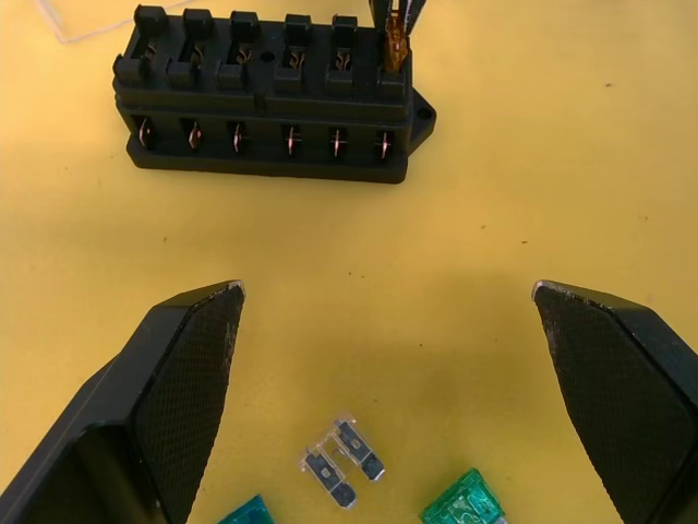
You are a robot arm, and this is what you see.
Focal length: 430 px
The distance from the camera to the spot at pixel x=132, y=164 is 14.5 cm.
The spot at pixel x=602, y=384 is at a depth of 7.6 cm.
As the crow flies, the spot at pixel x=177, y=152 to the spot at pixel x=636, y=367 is 13.0 cm.
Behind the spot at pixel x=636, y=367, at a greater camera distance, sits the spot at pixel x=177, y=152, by 6.7 cm.
